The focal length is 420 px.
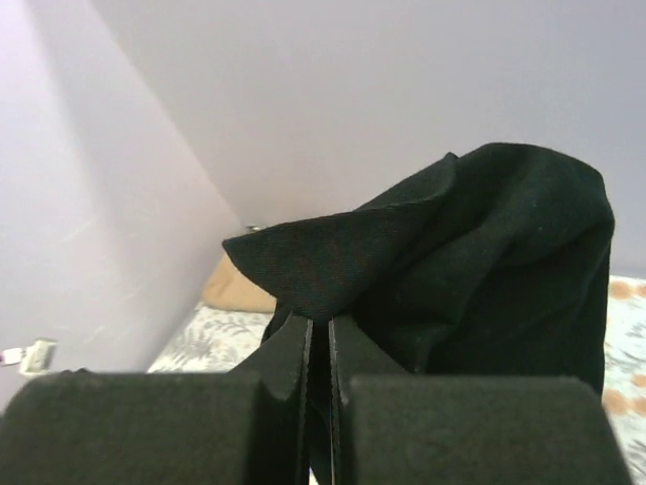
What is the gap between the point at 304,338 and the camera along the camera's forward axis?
97mm

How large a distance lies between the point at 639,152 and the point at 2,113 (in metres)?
1.01

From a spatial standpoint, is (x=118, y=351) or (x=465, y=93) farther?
(x=118, y=351)

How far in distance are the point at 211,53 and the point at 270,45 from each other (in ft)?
0.47

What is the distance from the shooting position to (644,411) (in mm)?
556

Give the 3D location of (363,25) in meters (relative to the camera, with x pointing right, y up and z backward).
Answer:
(0.061, 0.330, -0.629)

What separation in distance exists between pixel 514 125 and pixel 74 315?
89.6 cm

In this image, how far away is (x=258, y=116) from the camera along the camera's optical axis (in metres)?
0.87

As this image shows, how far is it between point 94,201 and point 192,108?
0.29m

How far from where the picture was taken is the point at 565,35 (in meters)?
0.51

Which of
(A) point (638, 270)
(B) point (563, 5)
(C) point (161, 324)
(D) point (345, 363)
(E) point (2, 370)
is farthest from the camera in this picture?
(C) point (161, 324)

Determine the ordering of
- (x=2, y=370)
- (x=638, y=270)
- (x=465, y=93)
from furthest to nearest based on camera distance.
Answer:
(x=2, y=370) → (x=638, y=270) → (x=465, y=93)

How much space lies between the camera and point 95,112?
845 millimetres

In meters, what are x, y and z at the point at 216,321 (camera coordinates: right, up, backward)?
(-0.254, -0.188, -0.989)

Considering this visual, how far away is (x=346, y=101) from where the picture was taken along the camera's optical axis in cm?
74.5

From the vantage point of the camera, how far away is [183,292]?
1.07m

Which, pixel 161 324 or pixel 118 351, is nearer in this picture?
pixel 118 351

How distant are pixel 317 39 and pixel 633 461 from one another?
757mm

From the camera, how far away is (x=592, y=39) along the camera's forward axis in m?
0.50

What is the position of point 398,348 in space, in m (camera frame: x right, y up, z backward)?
(0.023, -0.033, -0.127)

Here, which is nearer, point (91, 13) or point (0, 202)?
point (0, 202)

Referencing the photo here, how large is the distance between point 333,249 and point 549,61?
56.6 centimetres

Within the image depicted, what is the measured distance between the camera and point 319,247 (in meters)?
0.12
